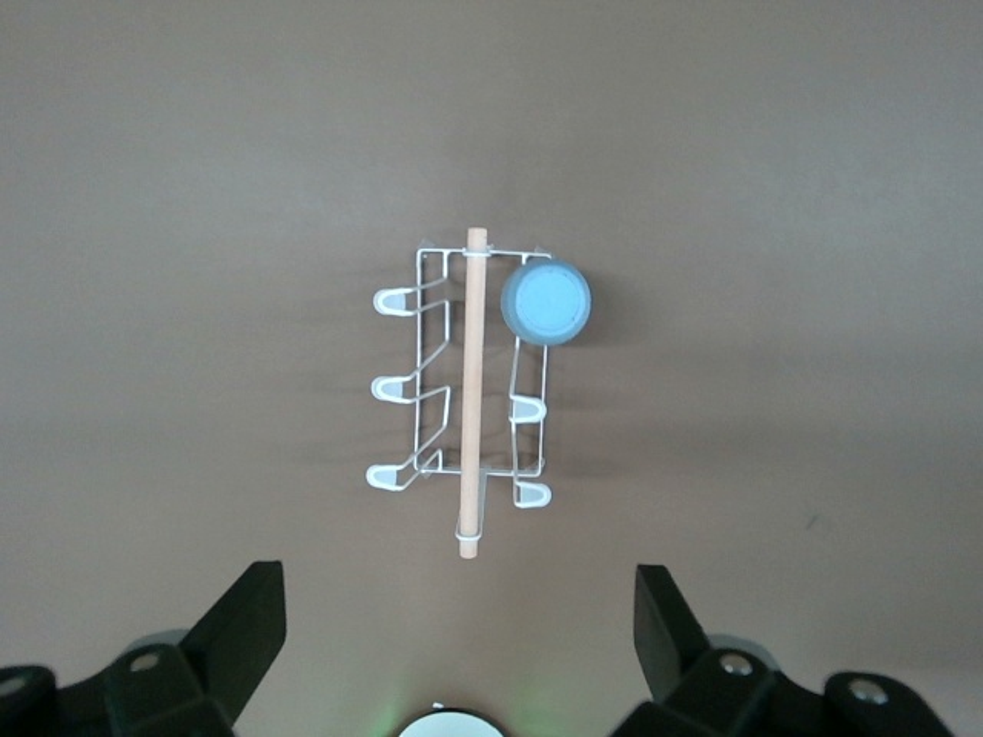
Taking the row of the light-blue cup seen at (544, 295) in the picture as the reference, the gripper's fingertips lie below it.
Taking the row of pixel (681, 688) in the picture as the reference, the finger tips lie above it.
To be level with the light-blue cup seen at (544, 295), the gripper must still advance 28.5 cm.
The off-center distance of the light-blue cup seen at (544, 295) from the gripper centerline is 4.5 cm right.
